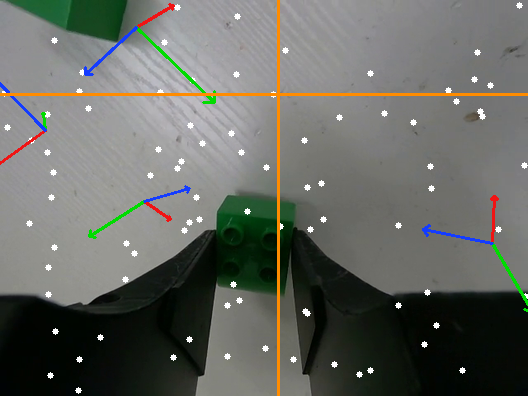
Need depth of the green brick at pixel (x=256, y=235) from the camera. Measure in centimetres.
13

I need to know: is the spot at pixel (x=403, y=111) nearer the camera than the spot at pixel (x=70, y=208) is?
yes

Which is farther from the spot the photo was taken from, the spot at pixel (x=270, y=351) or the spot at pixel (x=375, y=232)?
spot at pixel (x=270, y=351)

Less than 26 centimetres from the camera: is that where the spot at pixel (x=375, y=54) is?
yes

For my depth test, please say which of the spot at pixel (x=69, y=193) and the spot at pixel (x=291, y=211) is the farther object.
spot at pixel (x=69, y=193)

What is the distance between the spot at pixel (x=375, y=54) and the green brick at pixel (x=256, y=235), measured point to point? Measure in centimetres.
9

